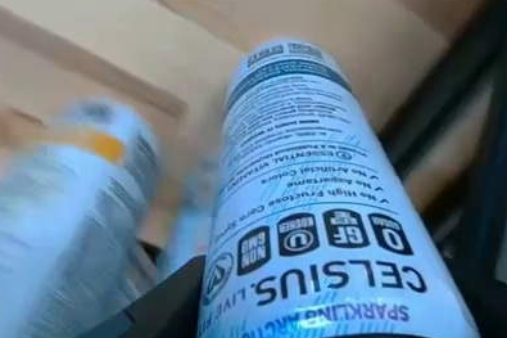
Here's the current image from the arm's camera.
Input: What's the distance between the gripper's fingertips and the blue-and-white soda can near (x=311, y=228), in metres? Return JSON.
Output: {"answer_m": 0.036}
